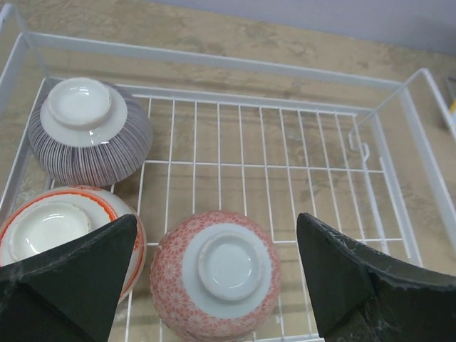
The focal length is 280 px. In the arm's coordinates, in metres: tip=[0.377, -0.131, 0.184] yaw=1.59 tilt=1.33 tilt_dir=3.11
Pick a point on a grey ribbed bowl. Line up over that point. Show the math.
Grey ribbed bowl: pixel (100, 165)
Going straight down, the gripper lands at: (201, 247)
Offset right in the picture: about -0.088 m
Offset up in the picture: about 0.072 m
Picture right, in the arm's axes = (cos(yaw), sin(yaw)) = (cos(1.59), sin(1.59)) = (-0.019, 1.000)
Picture up, in the arm's axes = (-sin(yaw), cos(yaw)) = (-1.000, -0.019)
Move = offset right * picture right + offset up * picture up = -0.088 * (-0.019, 1.000) + 0.072 * (-1.000, -0.019) = (-0.070, -0.089) m
Goal = tip + move = (0.377, -0.131) + (-0.070, -0.089) = (0.307, -0.220) m
Length of the move = sqrt((-0.070)^2 + (-0.089)^2) = 0.113 m
Lined up before moving (within 0.02 m)? 0.113 >= 0.02, so no
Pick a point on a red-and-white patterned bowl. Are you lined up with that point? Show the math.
Red-and-white patterned bowl: pixel (216, 273)
Going straight down, the gripper lands at: (201, 247)
Offset right in the picture: about 0.012 m
Offset up in the picture: about -0.017 m
Picture right, in the arm's axes = (cos(yaw), sin(yaw)) = (cos(1.59), sin(1.59)) = (-0.019, 1.000)
Picture up, in the arm's axes = (-sin(yaw), cos(yaw)) = (-1.000, -0.019)
Move = offset right * picture right + offset up * picture up = 0.012 * (-0.019, 1.000) + (-0.017) * (-1.000, -0.019) = (0.017, 0.012) m
Goal = tip + move = (0.377, -0.131) + (0.017, 0.012) = (0.394, -0.119) m
Length of the move = sqrt(0.017^2 + 0.012^2) = 0.021 m
Lined up (within 0.02 m)? 0.021 >= 0.02, so no
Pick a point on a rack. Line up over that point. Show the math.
Rack: pixel (238, 160)
Going straight down, the gripper lands at: (201, 247)
Offset right in the picture: about 0.054 m
Offset up in the picture: about 0.136 m
Picture right, in the arm's axes = (cos(yaw), sin(yaw)) = (cos(1.59), sin(1.59)) = (-0.019, 1.000)
Picture up, in the arm's axes = (-sin(yaw), cos(yaw)) = (-1.000, -0.019)
Move = offset right * picture right + offset up * picture up = 0.054 * (-0.019, 1.000) + 0.136 * (-1.000, -0.019) = (-0.137, 0.051) m
Goal = tip + move = (0.377, -0.131) + (-0.137, 0.051) = (0.240, -0.080) m
Length of the move = sqrt((-0.137)^2 + 0.051^2) = 0.146 m
Lined up before moving (within 0.02 m)? 0.146 >= 0.02, so no
